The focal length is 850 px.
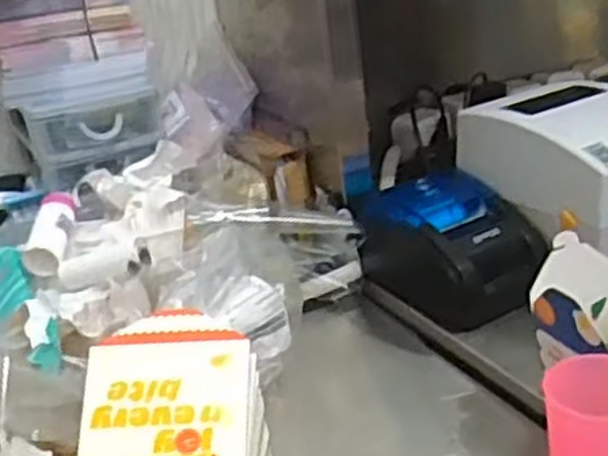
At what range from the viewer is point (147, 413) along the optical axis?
55.3 centimetres

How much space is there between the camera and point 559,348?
68.3 centimetres

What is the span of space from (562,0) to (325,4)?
3.469ft

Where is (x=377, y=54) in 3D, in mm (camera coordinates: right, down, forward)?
(176, -383, 1955)

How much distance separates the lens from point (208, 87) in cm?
114.7

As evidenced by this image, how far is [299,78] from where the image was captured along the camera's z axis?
98.3 cm

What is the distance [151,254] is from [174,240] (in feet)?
0.075

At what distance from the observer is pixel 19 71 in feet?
3.044

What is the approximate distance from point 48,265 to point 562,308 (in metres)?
0.439

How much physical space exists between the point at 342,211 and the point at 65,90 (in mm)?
313

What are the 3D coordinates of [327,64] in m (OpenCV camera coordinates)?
(0.029, -0.167, 0.906)

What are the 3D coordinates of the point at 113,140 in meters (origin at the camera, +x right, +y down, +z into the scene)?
(-0.197, -0.089, 0.945)

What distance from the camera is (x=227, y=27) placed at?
1121 millimetres

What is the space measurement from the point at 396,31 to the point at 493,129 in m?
1.081

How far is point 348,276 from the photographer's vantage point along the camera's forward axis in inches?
37.72

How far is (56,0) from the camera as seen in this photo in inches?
36.46

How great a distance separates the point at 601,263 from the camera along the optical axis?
725 mm

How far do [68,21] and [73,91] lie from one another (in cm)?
7.0
